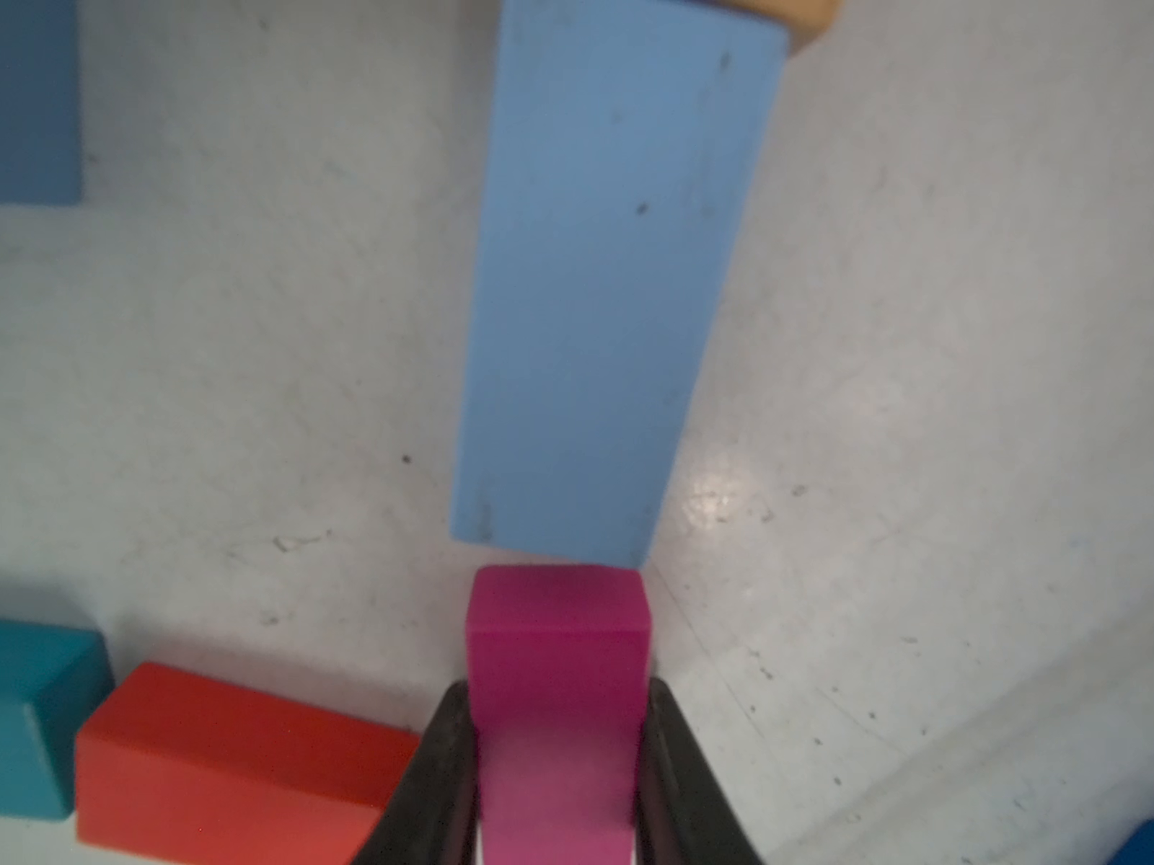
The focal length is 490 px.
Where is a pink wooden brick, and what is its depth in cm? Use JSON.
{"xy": [559, 626], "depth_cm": 7.0}
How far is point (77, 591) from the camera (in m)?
0.088
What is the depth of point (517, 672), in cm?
7.1
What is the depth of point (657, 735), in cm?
7.8
